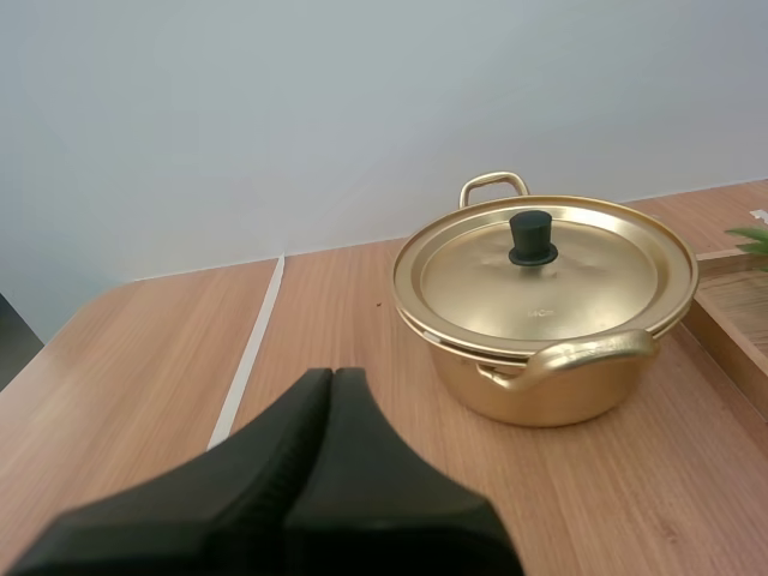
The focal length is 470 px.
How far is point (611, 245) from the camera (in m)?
0.283
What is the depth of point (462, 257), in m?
0.299
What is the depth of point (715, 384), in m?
0.269
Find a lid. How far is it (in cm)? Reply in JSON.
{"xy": [576, 282], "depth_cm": 25.2}
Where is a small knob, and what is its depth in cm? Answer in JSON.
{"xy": [531, 237], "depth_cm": 26.0}
